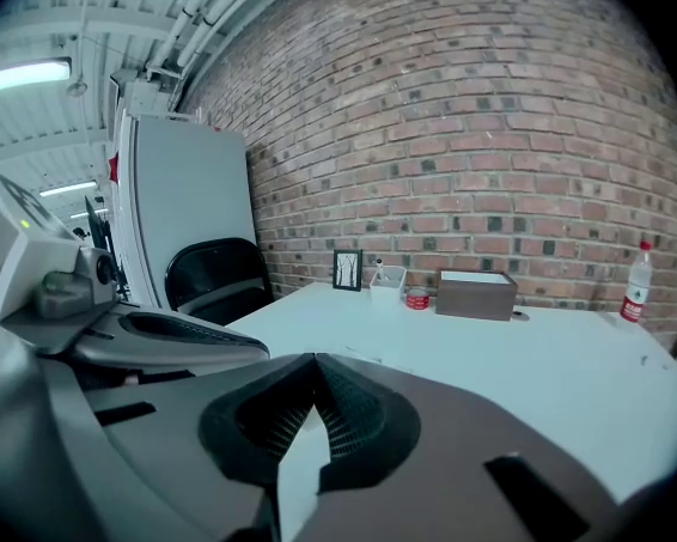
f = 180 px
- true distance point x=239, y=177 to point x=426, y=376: 38.1 in
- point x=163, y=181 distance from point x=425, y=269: 37.5 in
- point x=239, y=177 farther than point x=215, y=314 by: 4.0 in
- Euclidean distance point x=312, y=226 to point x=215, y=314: 20.9 in
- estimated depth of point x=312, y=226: 28.6 in
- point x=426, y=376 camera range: 10.7 in
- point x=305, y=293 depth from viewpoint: 26.4 in
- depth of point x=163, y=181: 16.7 in
